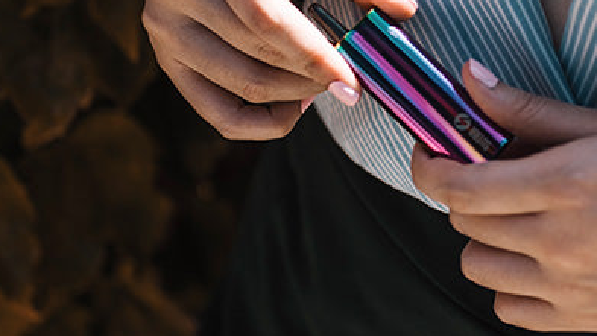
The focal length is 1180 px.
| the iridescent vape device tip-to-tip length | 8.8 cm. |
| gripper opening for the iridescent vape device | 2.6 cm. |
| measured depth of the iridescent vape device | 44.3 cm. |
